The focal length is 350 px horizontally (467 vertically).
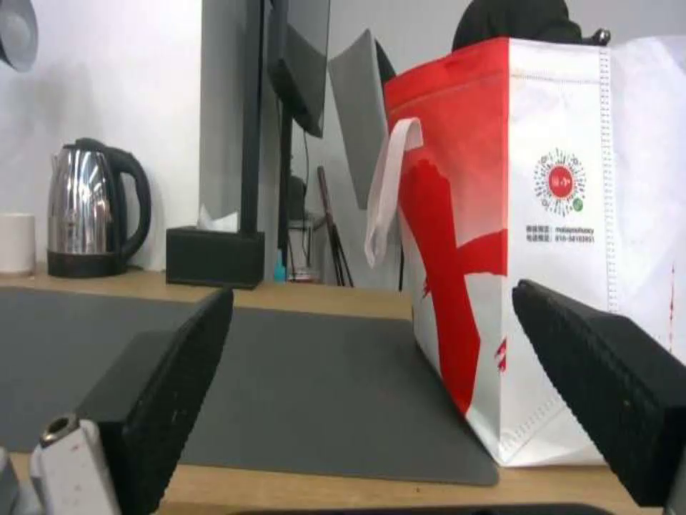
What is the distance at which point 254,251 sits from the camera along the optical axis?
80.0 cm

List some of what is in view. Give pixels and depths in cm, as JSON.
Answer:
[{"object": "takeout bag", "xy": [572, 249], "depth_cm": 29.6}]

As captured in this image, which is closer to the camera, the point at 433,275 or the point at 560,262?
the point at 560,262

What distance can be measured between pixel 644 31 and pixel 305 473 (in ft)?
11.99

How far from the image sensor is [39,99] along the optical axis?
866mm

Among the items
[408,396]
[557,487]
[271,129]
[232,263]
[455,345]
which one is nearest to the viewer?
[557,487]

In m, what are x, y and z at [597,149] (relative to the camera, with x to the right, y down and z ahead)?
(0.215, -0.074, 0.299)

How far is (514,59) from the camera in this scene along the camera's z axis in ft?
0.99

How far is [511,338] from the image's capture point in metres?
0.30

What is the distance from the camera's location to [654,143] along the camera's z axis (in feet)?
0.97

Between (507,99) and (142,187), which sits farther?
(142,187)

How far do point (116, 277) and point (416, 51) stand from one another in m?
2.79

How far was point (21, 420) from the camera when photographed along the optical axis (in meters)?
0.32

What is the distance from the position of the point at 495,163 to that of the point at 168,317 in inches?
21.21

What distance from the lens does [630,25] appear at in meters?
2.70

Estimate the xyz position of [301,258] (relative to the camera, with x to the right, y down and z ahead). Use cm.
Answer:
(-27.9, -2.1, 216.7)

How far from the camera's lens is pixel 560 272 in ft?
0.97

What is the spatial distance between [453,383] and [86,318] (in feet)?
1.84
